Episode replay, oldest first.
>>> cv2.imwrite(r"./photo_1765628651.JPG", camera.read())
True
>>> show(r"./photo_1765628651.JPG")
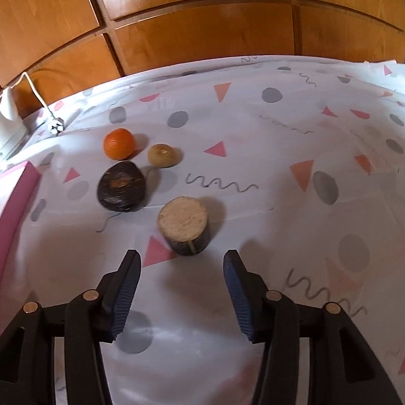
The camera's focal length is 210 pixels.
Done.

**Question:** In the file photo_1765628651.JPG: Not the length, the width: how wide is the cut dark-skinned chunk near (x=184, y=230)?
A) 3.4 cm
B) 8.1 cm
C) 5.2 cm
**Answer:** A)

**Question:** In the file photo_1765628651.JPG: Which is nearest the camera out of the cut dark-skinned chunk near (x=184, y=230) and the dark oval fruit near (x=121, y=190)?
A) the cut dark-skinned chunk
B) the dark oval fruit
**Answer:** A)

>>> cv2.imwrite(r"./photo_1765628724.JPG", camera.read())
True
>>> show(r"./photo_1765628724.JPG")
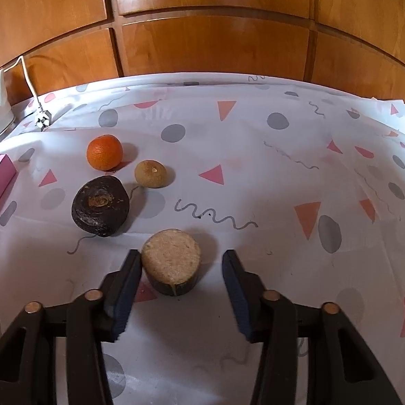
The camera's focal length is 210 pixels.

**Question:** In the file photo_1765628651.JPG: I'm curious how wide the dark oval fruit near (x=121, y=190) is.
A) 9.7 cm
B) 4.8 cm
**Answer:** B)

